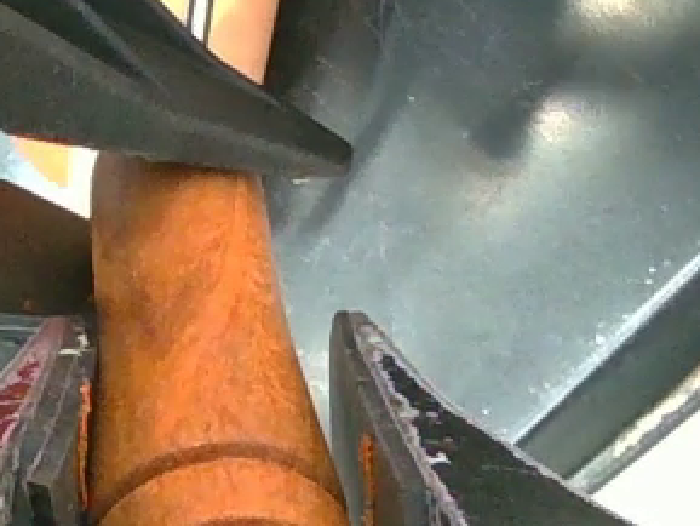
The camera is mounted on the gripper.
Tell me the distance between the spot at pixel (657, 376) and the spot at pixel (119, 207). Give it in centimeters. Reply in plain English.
The spot at pixel (657, 376) and the spot at pixel (119, 207) are 11.3cm apart.
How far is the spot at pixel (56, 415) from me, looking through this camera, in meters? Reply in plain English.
The spot at pixel (56, 415) sits 0.109m from the camera.
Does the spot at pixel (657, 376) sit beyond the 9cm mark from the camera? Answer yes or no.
yes
